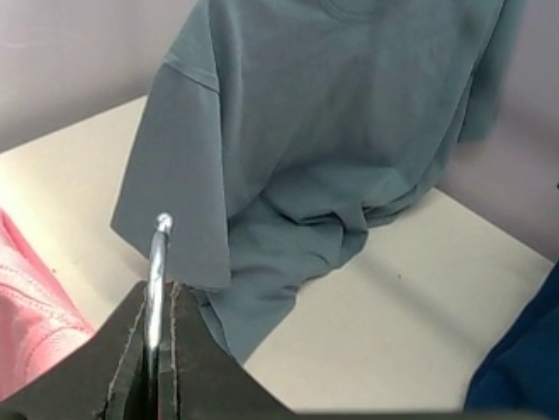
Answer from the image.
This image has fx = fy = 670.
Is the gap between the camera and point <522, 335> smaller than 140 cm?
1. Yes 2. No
1.
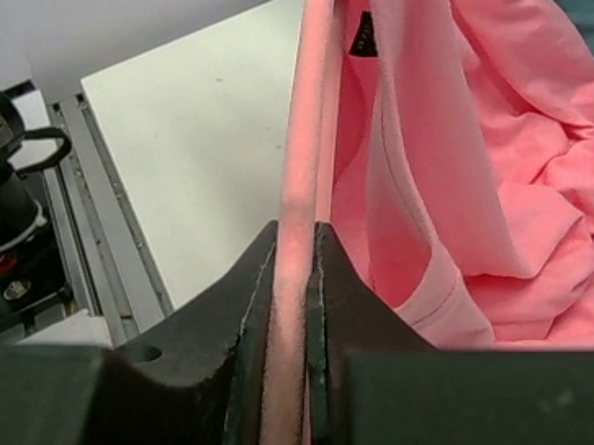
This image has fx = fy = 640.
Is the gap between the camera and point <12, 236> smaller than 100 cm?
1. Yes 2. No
1.
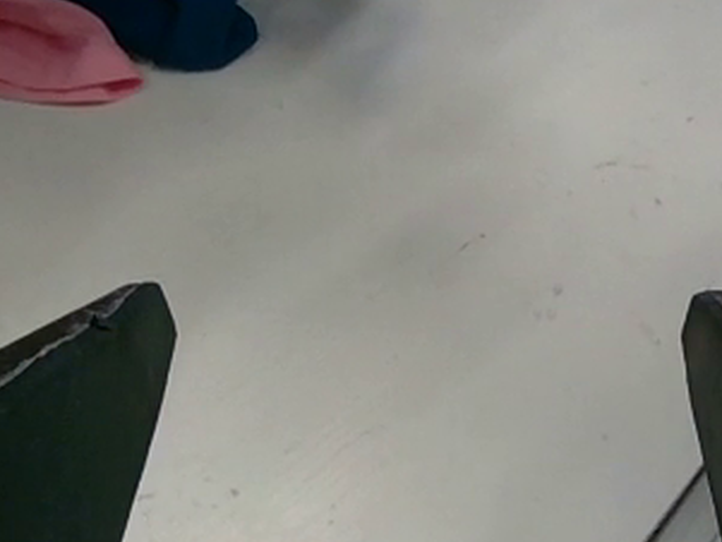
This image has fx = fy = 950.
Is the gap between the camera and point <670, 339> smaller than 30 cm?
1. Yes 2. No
2.
